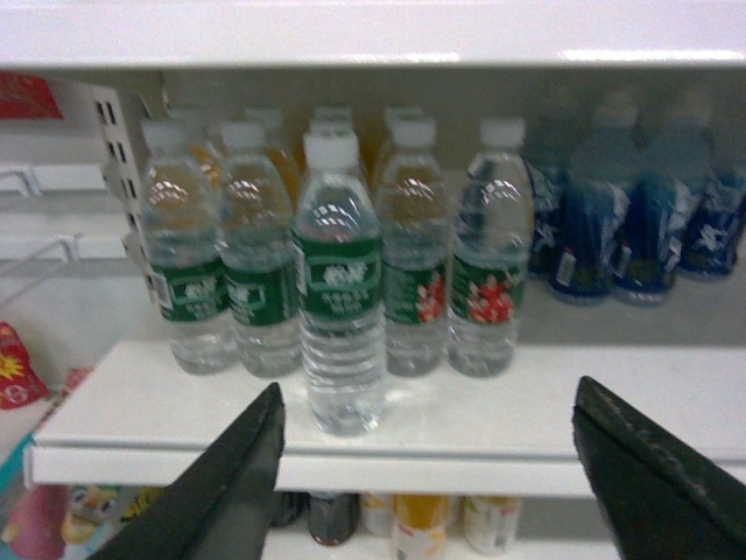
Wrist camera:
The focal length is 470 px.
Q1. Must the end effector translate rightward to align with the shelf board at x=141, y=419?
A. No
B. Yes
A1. A

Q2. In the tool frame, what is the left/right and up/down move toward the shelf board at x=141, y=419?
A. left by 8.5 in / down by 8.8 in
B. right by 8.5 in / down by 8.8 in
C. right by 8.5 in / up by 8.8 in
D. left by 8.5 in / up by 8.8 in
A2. A

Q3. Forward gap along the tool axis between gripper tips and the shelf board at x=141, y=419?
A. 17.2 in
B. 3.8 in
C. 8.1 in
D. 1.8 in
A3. C

